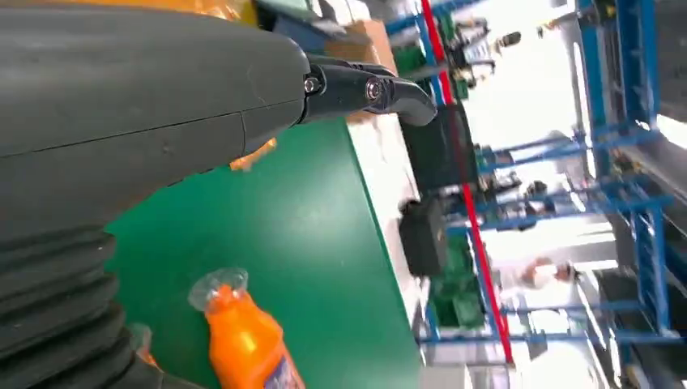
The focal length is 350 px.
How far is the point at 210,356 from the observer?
1.200 feet
